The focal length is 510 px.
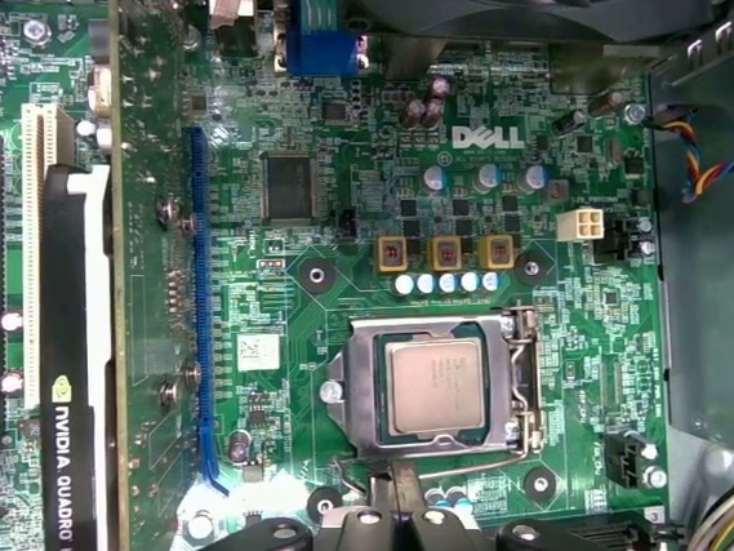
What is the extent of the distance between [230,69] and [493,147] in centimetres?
9.3

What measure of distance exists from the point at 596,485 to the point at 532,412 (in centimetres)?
3.7

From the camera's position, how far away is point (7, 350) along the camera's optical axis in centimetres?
14.7

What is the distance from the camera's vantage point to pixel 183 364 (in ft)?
0.427

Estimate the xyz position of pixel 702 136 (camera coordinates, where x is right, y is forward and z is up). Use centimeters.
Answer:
(11.6, 17.6, 4.8)

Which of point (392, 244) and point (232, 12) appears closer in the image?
point (232, 12)

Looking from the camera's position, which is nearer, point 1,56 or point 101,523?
point 101,523

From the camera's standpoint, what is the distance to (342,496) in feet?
0.547

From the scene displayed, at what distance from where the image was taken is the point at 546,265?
0.181 metres

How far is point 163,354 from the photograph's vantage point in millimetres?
112

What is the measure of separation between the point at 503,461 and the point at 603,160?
0.371ft

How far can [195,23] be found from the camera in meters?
0.162

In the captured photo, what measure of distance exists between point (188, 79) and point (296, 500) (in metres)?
0.141

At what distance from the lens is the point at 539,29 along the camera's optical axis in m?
0.128

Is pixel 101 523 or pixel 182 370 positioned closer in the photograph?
pixel 101 523

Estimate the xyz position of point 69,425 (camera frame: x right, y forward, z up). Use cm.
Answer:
(-5.3, 8.9, -2.7)

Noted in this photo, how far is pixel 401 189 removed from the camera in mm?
173

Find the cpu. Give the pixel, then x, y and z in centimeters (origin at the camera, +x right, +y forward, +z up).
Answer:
(436, 385), at (2.3, 16.7, -3.6)
